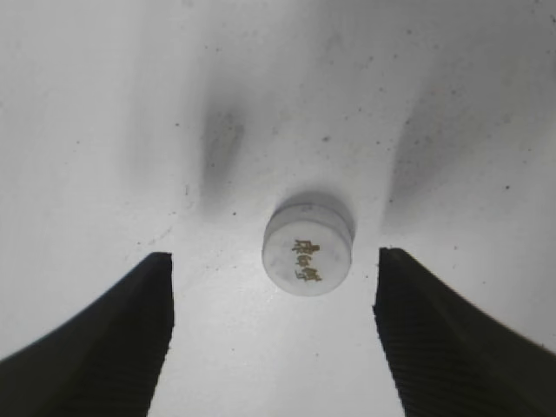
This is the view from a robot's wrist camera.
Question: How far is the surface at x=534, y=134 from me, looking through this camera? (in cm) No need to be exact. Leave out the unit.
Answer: 12

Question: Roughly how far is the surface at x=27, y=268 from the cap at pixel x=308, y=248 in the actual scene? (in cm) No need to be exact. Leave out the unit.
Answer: 11

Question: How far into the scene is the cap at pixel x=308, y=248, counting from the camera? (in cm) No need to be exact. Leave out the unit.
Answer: 13

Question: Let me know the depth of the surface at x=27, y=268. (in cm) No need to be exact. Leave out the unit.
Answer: 17

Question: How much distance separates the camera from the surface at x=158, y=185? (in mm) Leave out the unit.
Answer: 144

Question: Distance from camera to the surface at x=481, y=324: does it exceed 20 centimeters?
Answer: Nope

